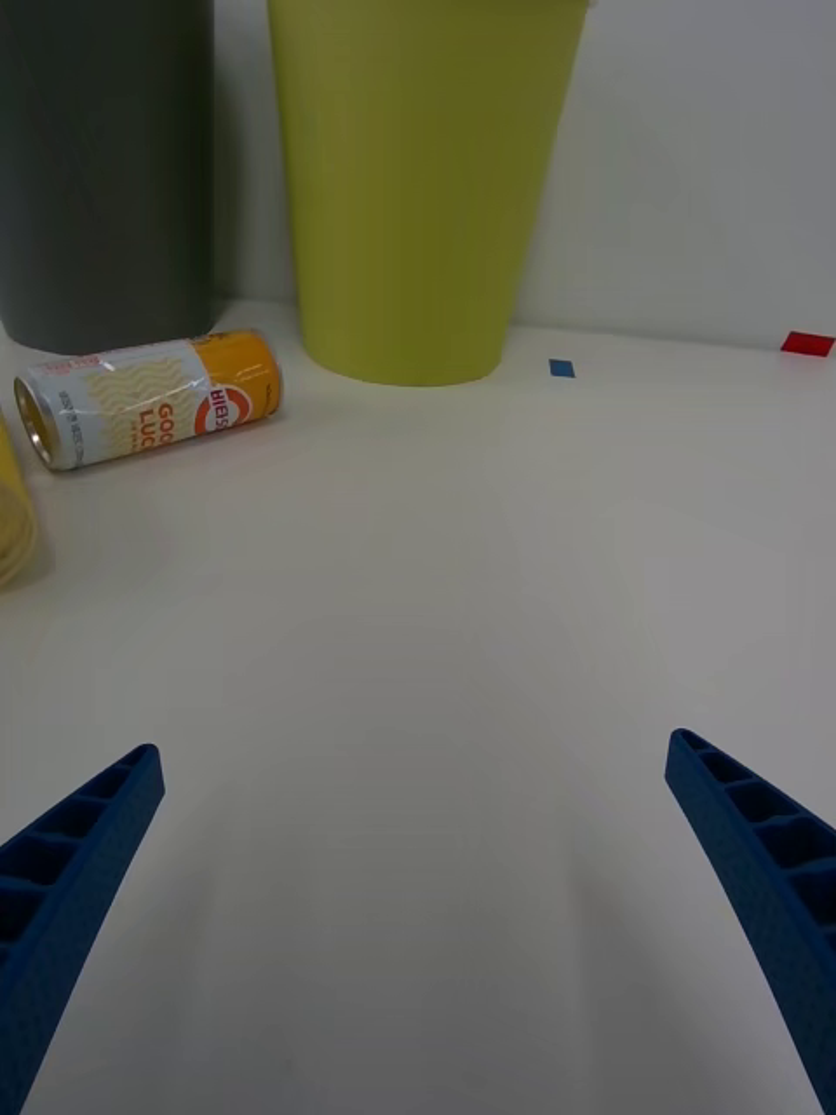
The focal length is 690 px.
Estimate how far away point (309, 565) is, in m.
0.305
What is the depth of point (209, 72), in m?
0.451
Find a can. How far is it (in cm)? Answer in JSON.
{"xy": [79, 412], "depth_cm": 33.0}
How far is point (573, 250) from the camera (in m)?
0.588
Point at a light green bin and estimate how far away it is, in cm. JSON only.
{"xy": [417, 171], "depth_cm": 39.7}
